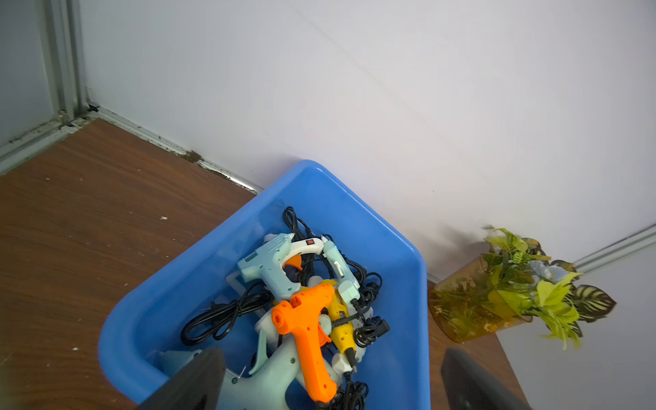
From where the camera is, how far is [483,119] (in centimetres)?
40.9

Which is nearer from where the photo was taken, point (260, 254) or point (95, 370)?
point (95, 370)

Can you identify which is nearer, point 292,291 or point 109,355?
point 109,355

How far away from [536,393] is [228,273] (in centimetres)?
86.9

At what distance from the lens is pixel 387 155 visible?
464mm

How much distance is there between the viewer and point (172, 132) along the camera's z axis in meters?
0.445

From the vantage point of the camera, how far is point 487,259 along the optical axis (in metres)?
0.539

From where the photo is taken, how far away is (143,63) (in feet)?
1.218

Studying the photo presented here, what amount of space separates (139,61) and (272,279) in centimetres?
39.4

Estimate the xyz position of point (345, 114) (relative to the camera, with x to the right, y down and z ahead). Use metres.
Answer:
(0.031, -0.180, 0.413)

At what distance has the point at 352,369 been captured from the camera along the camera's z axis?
11.86 inches

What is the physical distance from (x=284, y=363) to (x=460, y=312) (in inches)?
18.65

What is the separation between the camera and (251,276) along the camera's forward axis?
33.3 cm

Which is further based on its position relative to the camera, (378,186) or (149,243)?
(378,186)

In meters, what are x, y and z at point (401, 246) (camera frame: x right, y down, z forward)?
(0.149, 0.048, 0.470)

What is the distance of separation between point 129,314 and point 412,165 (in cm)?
47.5

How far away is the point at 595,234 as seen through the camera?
1.884ft

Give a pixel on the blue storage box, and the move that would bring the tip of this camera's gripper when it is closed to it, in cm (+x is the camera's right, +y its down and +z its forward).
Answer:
(354, 220), offset (5.5, -5.2, 38.1)
